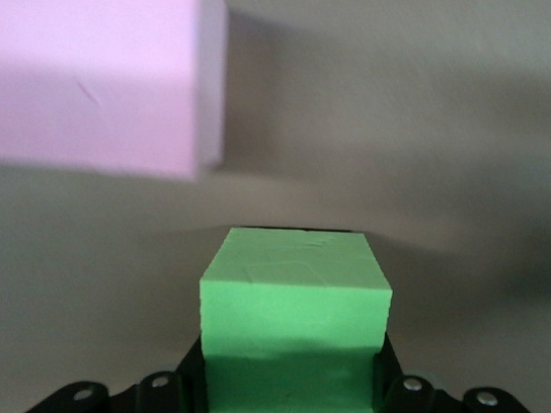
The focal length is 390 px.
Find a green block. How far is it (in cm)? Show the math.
Location: (295, 301)
Endpoints: (202, 335), (383, 336)
Apparent span = √((383 − 202)² + (336 − 335)²) = 181 px
Physical span ≈ 5.8 cm
Distance = focal length × physical span ÷ apparent span = 390 × 5.8 ÷ 181 = 12.5 cm
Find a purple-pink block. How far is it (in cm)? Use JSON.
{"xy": [110, 49], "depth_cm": 10.3}
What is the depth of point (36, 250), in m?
0.174
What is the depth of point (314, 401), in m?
0.131
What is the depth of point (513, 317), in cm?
20.3
